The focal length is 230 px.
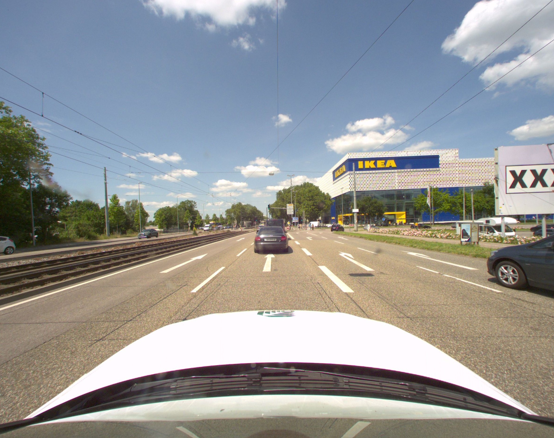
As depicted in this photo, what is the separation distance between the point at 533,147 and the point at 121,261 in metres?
24.0

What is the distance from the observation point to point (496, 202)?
1472 centimetres

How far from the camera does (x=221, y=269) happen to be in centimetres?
781

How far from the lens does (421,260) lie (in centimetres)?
905

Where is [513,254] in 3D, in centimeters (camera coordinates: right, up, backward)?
(530, -80, -521)

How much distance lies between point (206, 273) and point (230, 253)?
5079 mm

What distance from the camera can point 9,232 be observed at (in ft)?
73.8

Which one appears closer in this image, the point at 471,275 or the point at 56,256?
the point at 471,275

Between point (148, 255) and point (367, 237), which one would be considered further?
point (367, 237)

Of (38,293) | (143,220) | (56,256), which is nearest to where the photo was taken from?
(38,293)

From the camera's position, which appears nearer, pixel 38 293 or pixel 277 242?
pixel 38 293

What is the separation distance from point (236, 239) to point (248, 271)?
17.7m

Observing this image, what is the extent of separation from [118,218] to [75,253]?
110 ft

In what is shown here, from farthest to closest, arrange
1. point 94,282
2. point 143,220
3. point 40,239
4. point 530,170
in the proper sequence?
point 143,220 → point 40,239 → point 530,170 → point 94,282

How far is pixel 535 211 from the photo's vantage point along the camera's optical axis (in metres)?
14.4

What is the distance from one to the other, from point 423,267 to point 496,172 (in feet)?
40.1

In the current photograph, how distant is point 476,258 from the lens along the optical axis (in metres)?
9.38

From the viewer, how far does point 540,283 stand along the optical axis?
15.4 feet

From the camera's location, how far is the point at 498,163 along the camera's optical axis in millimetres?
14608

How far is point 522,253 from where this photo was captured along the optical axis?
515 centimetres

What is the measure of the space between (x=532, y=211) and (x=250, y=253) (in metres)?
17.6

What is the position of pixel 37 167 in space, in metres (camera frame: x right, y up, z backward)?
(-25.45, 5.41, -23.75)

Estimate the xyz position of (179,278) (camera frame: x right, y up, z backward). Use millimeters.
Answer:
(-2846, -1713, -6515)
